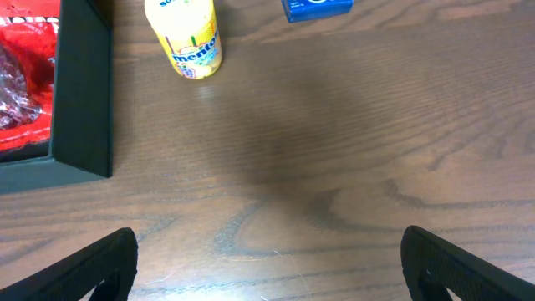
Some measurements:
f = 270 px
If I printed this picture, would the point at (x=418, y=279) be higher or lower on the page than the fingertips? lower
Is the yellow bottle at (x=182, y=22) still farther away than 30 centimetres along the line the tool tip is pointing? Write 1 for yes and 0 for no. 0
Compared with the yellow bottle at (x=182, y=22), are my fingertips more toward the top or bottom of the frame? bottom
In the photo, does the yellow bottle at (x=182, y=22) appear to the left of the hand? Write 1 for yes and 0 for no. 1
